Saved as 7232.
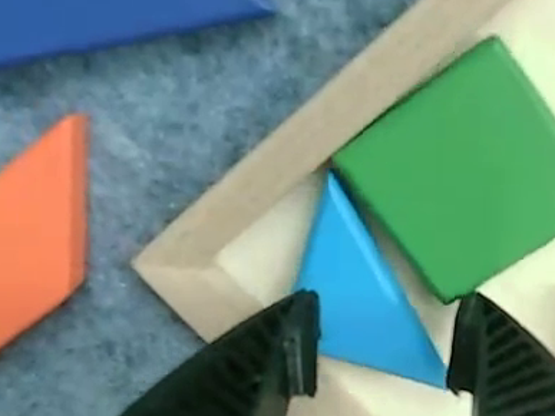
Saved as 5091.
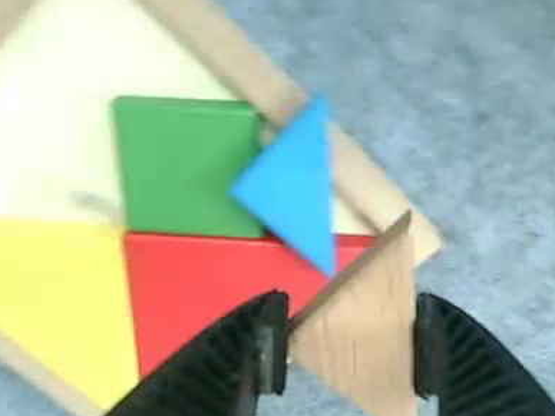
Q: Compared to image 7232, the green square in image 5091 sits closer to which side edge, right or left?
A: left
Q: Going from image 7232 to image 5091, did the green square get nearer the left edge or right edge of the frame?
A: left edge
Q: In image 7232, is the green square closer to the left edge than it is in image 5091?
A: no
